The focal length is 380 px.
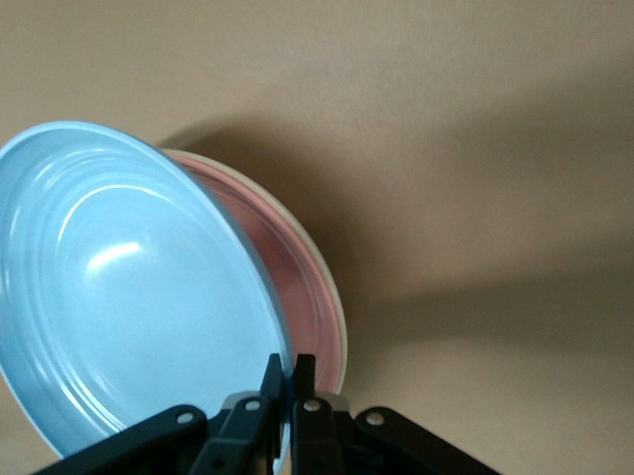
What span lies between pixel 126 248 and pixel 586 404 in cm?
24.1

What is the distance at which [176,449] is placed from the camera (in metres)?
0.10

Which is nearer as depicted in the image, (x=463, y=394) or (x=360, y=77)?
(x=360, y=77)

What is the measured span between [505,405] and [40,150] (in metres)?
0.26

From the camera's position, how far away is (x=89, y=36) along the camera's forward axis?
227mm

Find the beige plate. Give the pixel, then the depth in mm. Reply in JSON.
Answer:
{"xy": [333, 297], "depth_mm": 176}

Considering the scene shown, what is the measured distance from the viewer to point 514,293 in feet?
0.60

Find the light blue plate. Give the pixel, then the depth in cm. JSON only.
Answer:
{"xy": [129, 287], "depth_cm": 19.5}

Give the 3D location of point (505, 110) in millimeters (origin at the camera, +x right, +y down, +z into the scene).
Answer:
(79, -55, 161)

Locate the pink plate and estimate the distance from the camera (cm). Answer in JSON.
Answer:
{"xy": [292, 262], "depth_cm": 18.2}

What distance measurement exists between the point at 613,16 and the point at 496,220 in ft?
0.28

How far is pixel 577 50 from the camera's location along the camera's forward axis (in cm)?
14.7

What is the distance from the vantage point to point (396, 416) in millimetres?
111

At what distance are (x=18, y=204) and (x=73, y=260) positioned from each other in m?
0.04

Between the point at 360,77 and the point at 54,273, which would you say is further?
the point at 54,273

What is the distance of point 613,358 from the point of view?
0.18 m

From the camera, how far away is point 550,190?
16.5cm

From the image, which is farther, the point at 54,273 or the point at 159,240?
the point at 54,273

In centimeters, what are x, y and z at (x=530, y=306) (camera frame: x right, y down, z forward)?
(10.1, 3.2, 18.3)

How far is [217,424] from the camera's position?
0.373 ft
